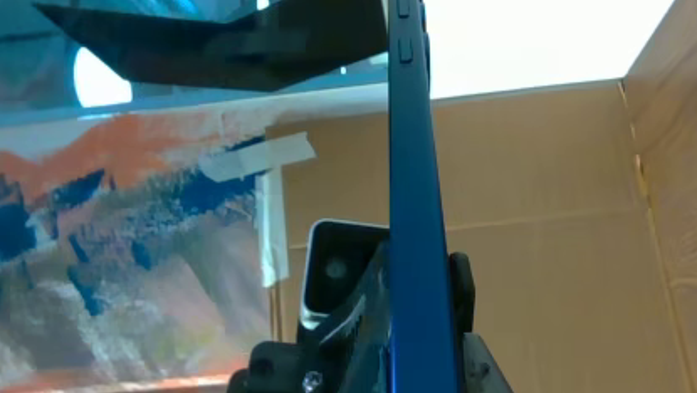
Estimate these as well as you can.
**Along the viewing direction, how far away is the spot at column 234, row 5?
(1) 536 millimetres (2) 845 millimetres**
(2) 845 millimetres

**Along the viewing direction, how far away is the spot at column 484, row 167?
(1) 867 millimetres (2) 1233 millimetres**
(1) 867 millimetres

**Along the viewing direction, how far away is the spot at column 289, row 282?
(1) 872 millimetres (2) 597 millimetres**
(1) 872 millimetres

**Along the viewing direction, how far away is the spot at column 296, row 234?
(1) 545 millimetres (2) 891 millimetres**
(2) 891 millimetres

**Along the viewing direction, how far away is the spot at column 637, row 104?
(1) 1462 millimetres (2) 802 millimetres**
(2) 802 millimetres

